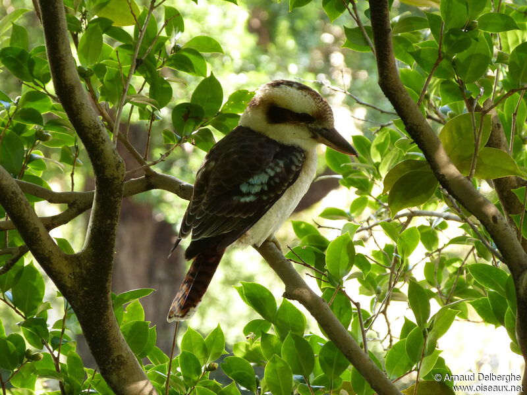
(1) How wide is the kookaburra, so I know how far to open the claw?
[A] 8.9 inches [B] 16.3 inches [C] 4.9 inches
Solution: C
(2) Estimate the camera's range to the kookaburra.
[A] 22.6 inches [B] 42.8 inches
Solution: B
